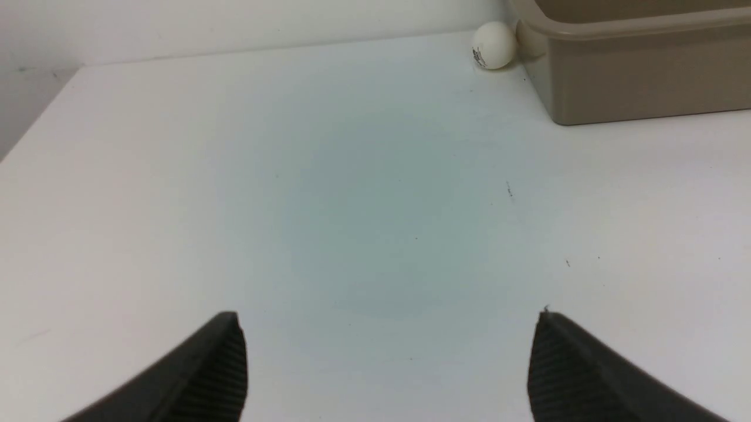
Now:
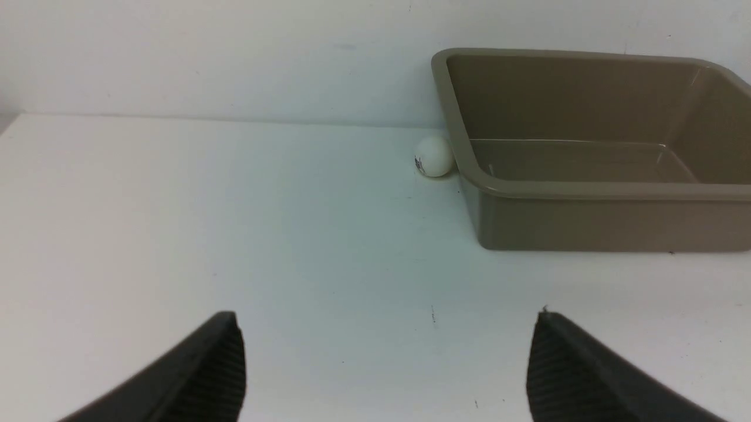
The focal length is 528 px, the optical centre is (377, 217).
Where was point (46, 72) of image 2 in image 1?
[98, 20]
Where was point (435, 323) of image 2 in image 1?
[513, 197]
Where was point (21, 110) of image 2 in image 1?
[81, 64]
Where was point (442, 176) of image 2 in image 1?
[505, 66]
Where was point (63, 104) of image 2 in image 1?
[118, 52]
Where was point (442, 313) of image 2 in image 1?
[519, 187]
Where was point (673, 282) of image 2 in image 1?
out of view
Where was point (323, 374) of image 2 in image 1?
[396, 251]
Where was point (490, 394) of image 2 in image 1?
[583, 255]
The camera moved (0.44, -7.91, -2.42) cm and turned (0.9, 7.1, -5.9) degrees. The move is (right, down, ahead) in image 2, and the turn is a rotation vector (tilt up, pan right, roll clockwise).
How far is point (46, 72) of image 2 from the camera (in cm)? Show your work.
Match in image 1: (98, 20)
Lens distortion: small
With the camera's turn undone = (98, 20) rotated by (-0.9, -7.1, 5.9) degrees = (34, -18)
Shift in y = -18 - 72 = -90 px
Pixels from centre = -18 - 217 = -235 px
Depth = (focal length * move down - pixels from centre * move ahead) / shift = (528 * (-7.91) - (-235) * (-2.42)) / (-90) = (-4176.48 - 568.7) / (-90) = -4745.18 / (-90) = 52.7 cm
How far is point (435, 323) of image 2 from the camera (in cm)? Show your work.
Match in image 1: (513, 197)
Lens distortion: small
With the camera's turn undone = (513, 197) rotated by (-0.9, -7.1, 5.9) degrees = (446, 216)
Shift in y = 216 - 323 = -107 px
Pixels from centre = 216 - 217 = -1 px
Depth = (focal length * move down - pixels from centre * move ahead) / shift = (528 * (-7.91) - (-1) * (-2.42)) / (-107) = (-4176.48 - 2.42) / (-107) = -4178.9 / (-107) = 39.1 cm
